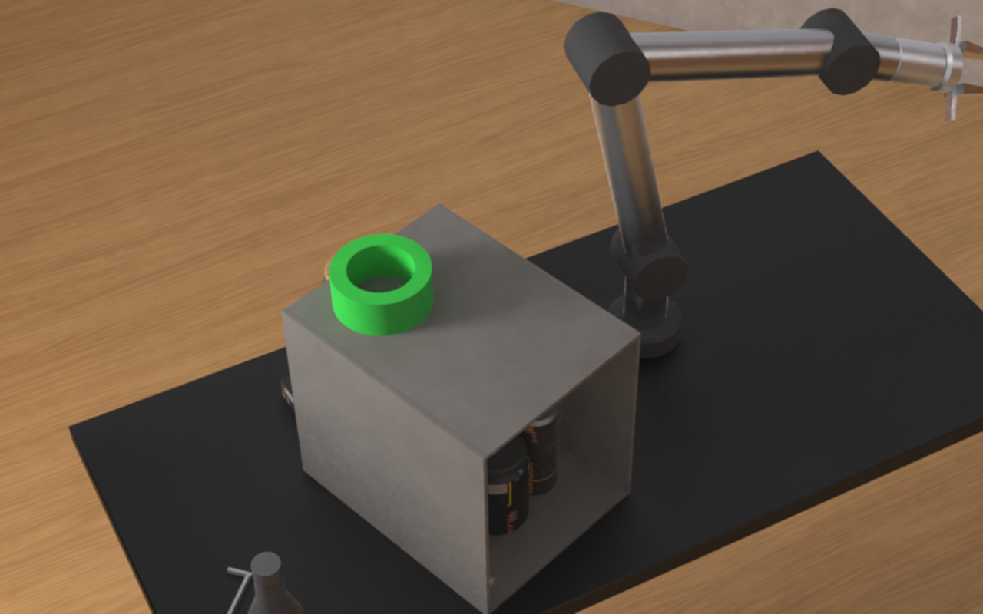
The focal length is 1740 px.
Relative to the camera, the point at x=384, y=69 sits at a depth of 4.20 m.
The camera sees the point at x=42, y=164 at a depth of 3.96 m.
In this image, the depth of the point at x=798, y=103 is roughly 4.09 m.
